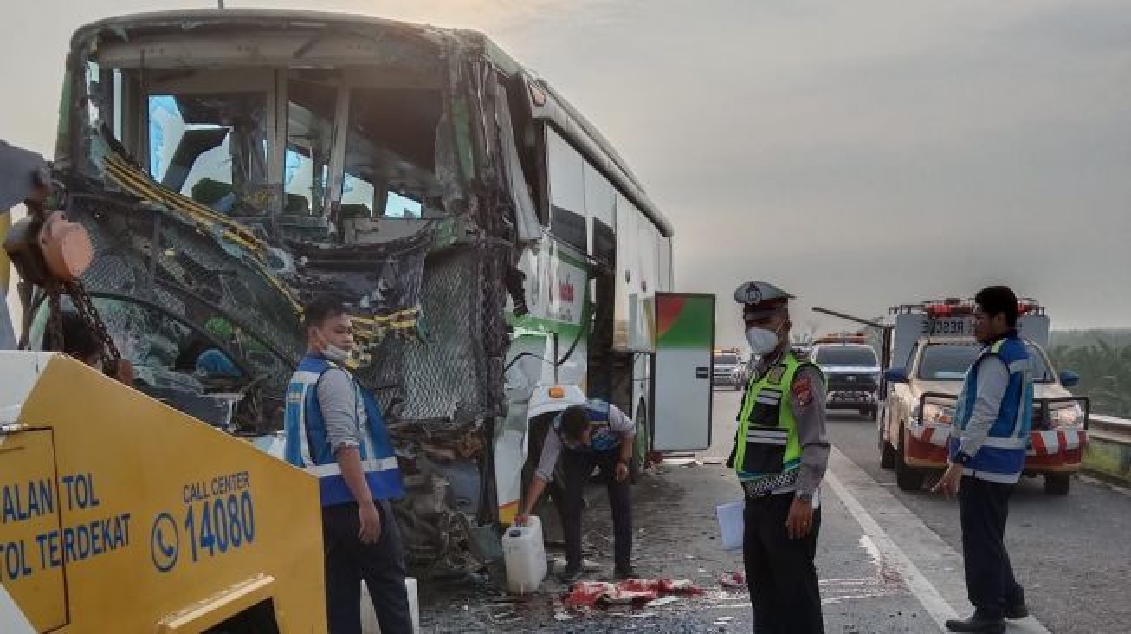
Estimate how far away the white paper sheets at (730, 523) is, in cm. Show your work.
Endpoints: (730, 502), (731, 550)
True size ≈ 24.1 cm
Size in the image = √((731 - 730)² + (550 - 502)²) = 48 px
Focal length ≈ 1140 px
Depth = focal length × true size / size in the image = 1140 × 24.1 / 48 = 572.4 cm
